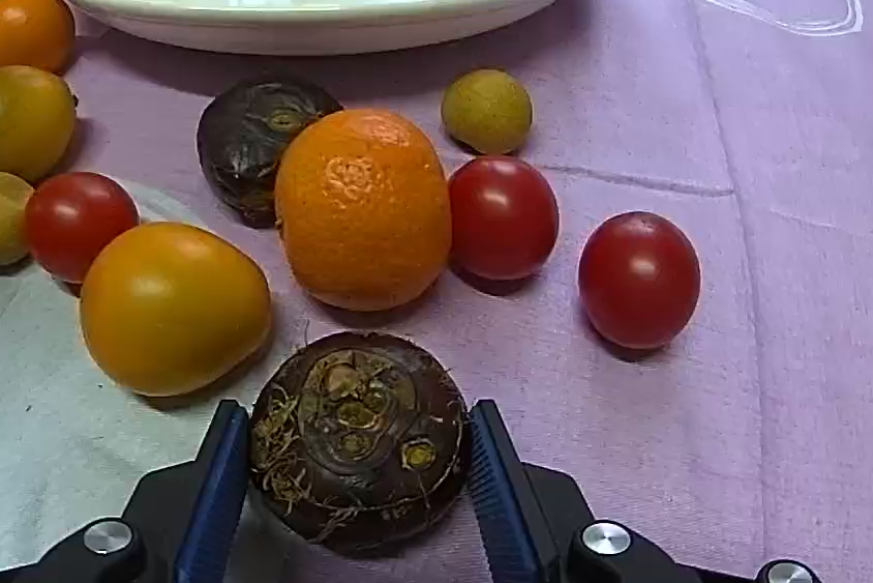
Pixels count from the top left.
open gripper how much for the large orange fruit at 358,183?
~35 mm

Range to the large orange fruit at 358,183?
~128 mm

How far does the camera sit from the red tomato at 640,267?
~132 mm

